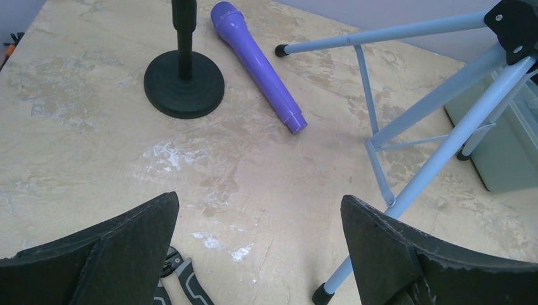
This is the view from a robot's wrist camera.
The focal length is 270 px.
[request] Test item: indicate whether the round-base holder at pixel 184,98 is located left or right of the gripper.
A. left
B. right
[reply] A
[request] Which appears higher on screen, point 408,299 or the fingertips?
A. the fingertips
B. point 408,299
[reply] A
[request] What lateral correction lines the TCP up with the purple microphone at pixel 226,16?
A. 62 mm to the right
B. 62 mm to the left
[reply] B
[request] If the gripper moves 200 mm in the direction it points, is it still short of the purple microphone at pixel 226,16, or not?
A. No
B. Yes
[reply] B
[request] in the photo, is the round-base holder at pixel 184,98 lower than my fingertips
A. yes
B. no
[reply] B
